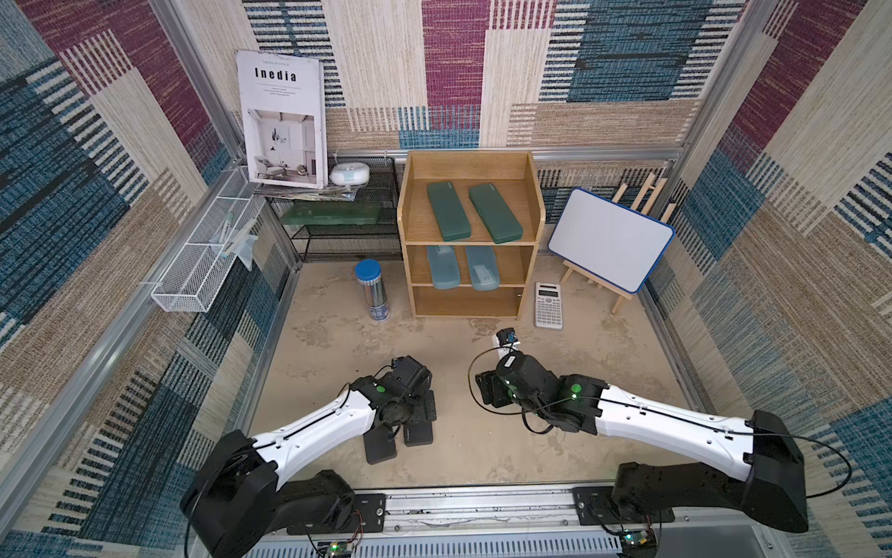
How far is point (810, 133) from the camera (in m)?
0.640
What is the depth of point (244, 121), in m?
0.793
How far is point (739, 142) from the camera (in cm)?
79.5
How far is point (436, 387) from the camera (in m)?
0.928
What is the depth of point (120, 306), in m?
0.608
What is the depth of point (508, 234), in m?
0.806
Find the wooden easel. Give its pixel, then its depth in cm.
(666, 211), 91.0 cm
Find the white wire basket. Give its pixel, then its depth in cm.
(190, 281), 71.8 cm
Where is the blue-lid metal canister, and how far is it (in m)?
(368, 272), 0.920 m
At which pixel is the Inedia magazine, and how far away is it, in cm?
(285, 97), 77.5 cm
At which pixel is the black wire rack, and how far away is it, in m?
(311, 242), 1.186 m
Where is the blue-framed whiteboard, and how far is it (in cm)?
(625, 246), 94.4 cm
